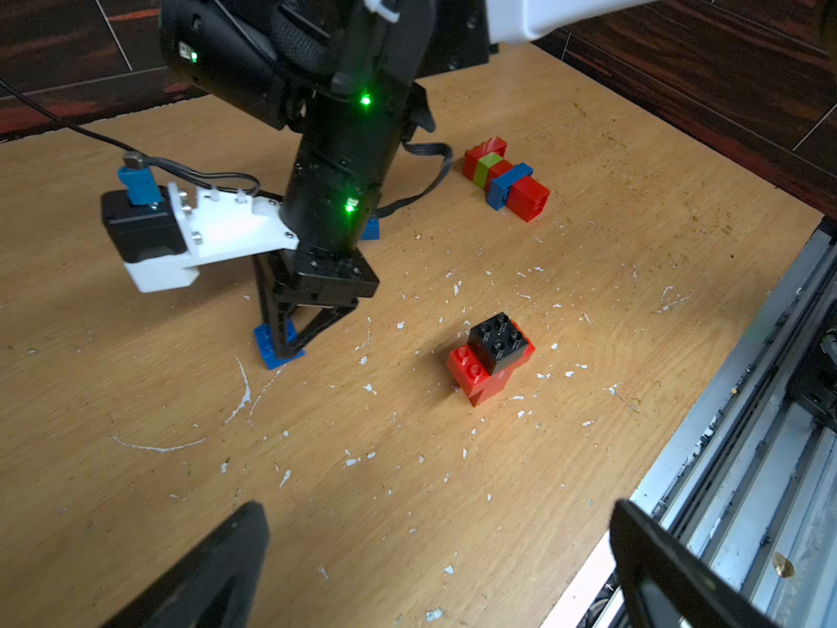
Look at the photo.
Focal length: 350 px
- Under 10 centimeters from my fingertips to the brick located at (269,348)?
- No.
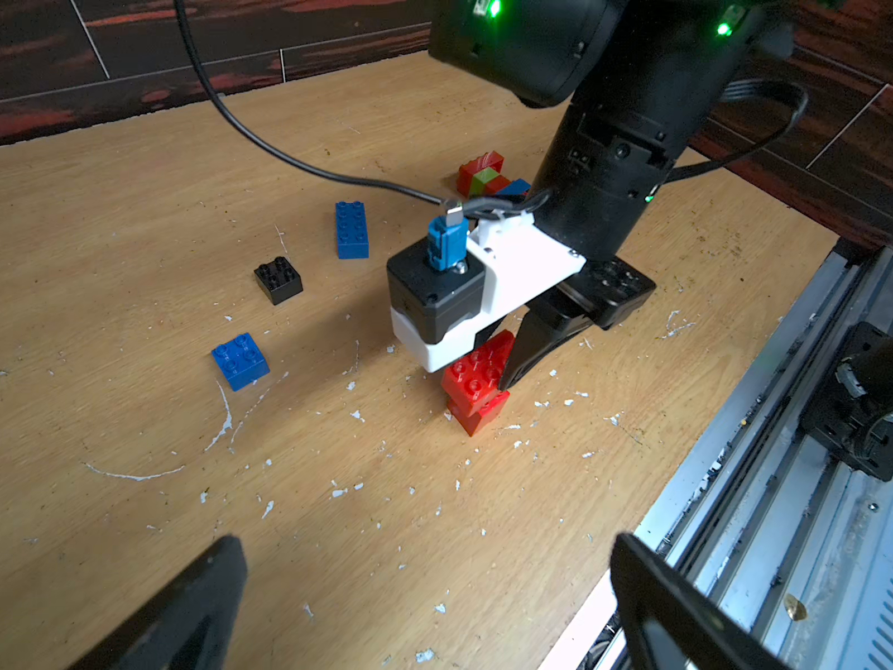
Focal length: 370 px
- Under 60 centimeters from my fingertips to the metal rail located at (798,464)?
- Yes.
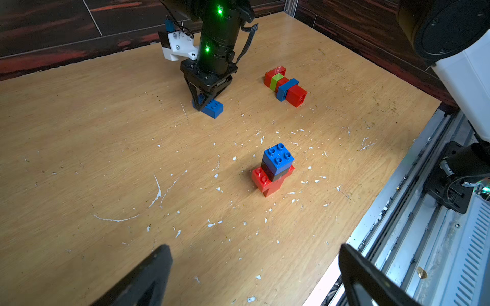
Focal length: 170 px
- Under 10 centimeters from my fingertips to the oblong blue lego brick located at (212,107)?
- No.
